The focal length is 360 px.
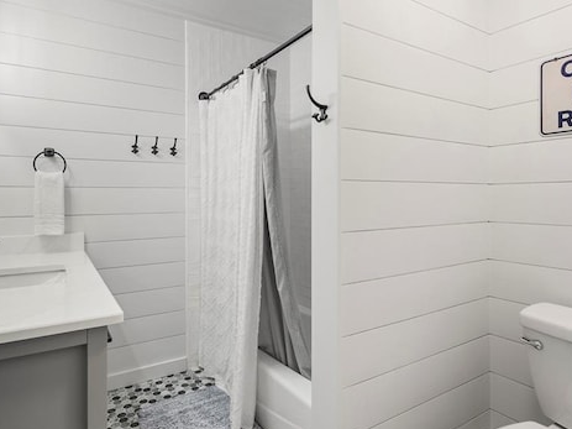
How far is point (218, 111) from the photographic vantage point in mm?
2240

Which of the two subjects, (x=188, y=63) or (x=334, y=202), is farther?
(x=188, y=63)

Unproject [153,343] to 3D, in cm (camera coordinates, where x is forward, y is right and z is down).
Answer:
(242, -89, 86)

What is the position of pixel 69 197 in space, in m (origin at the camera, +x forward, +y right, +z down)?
(2.12, -1.28, -0.10)

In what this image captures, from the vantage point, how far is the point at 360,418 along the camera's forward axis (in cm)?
125

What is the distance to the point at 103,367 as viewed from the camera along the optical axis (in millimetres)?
1025

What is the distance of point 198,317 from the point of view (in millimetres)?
2517

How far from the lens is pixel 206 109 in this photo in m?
2.43

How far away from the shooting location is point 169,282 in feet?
8.10

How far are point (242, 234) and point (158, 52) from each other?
144 cm

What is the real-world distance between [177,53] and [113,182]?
0.97m

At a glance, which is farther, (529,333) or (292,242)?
(292,242)

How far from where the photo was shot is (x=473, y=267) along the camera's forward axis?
161 centimetres

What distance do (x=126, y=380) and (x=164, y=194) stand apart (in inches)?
47.9

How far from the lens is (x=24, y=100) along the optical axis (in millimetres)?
1990

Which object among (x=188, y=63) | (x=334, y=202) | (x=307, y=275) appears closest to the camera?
(x=334, y=202)

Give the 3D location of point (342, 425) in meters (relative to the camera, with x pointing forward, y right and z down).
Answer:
(1.21, 0.19, 0.70)

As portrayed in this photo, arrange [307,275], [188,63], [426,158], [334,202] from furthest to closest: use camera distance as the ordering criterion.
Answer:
1. [188,63]
2. [307,275]
3. [426,158]
4. [334,202]

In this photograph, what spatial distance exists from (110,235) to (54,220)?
1.09 feet

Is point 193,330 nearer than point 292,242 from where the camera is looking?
No

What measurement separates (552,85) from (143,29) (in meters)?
2.27

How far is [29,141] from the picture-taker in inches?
79.0

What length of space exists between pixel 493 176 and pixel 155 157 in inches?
77.2
